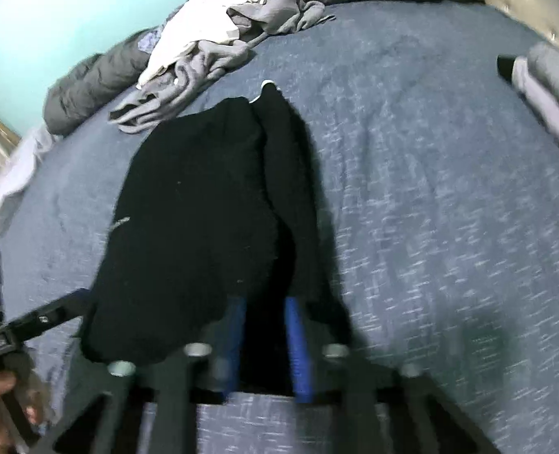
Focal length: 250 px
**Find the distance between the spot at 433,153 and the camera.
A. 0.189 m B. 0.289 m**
A. 0.189 m

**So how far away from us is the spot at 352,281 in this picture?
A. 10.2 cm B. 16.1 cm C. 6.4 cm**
B. 16.1 cm

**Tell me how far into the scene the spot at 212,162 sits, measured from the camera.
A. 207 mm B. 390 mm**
A. 207 mm

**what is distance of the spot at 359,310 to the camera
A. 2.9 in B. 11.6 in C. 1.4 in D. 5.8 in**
D. 5.8 in

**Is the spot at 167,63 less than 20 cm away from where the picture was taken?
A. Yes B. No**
B. No

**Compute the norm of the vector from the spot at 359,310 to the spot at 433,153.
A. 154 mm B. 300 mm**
A. 154 mm

